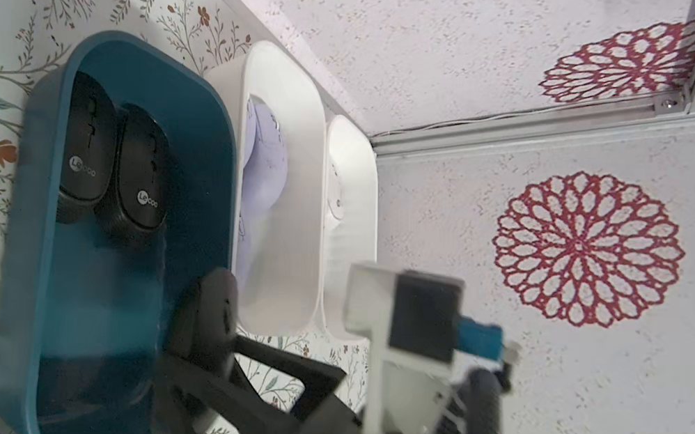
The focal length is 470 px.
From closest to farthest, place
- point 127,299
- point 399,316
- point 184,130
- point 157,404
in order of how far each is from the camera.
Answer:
point 399,316 → point 157,404 → point 127,299 → point 184,130

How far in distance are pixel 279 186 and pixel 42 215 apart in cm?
29.7

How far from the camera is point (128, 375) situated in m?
0.32

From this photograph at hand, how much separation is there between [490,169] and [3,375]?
79.2cm

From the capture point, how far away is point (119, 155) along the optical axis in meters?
0.30

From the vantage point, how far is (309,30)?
0.61 m

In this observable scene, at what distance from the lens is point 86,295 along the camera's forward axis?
11.33 inches

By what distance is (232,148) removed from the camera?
0.36 m

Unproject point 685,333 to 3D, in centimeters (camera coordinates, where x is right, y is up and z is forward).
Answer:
(40.8, -13.7, 76.7)

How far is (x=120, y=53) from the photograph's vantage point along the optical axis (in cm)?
26.8

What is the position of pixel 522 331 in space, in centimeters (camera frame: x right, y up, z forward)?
(24.3, -16.1, 82.3)

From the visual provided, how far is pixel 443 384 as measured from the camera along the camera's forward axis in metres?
0.21

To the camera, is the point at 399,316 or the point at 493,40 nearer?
the point at 399,316

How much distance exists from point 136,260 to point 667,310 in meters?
0.72

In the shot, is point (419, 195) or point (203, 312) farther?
point (419, 195)

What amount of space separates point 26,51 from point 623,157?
2.652ft

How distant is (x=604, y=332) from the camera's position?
0.79m

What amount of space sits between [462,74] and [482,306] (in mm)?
346

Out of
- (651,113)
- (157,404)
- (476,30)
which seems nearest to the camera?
(157,404)

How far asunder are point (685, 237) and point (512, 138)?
0.24 m

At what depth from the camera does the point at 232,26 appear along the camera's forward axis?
478mm

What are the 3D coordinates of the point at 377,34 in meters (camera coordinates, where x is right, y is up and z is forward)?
(0.031, 0.220, 0.629)
